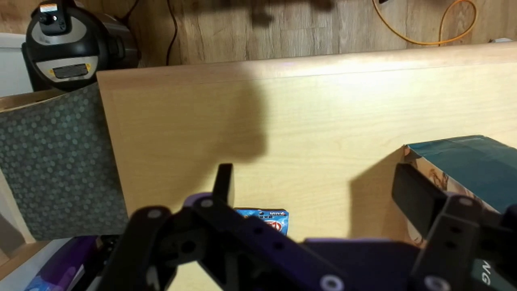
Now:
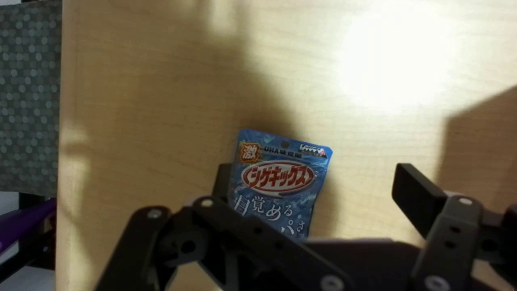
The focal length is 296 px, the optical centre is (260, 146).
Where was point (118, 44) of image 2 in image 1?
[154, 175]
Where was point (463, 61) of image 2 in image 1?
[351, 151]
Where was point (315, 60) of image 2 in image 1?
[268, 164]
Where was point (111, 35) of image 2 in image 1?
[149, 171]
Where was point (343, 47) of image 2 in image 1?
[283, 155]
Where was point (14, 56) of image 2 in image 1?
[57, 144]
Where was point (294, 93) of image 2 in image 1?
[261, 183]
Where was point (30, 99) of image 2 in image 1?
[77, 172]
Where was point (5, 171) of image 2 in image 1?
[72, 225]
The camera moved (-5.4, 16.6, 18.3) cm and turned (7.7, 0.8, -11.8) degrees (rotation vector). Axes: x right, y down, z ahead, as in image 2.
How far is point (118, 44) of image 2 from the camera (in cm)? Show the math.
In image 1: (154, 175)
Lens distortion: small
Without the rotation = (154, 175) rotated by (-7.7, -0.8, 11.8) degrees = (140, 192)
Disparity in y = 192 - 44 = 148 px
Pixels from centre = 192 - 146 = 46 px
Depth = (focal length · move down - pixels from centre · move ahead) / disparity = (296 · 16.6 - 46 · 18.3) / 148 = (4913.6 - 841.8) / 148 = 4071.8 / 148 = 27.5 cm
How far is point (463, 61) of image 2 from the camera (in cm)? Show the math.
In image 1: (351, 151)
Lens distortion: small
Without the rotation = (351, 151) rotated by (-7.7, -0.8, 11.8) degrees = (341, 209)
Disparity in y = 209 - 61 = 148 px
Pixels from centre = 209 - 146 = 63 px
Depth = (focal length · move down - pixels from centre · move ahead) / disparity = (296 · 16.6 - 63 · 18.3) / 148 = (4913.6 - 1152.9) / 148 = 3760.7 / 148 = 25.4 cm
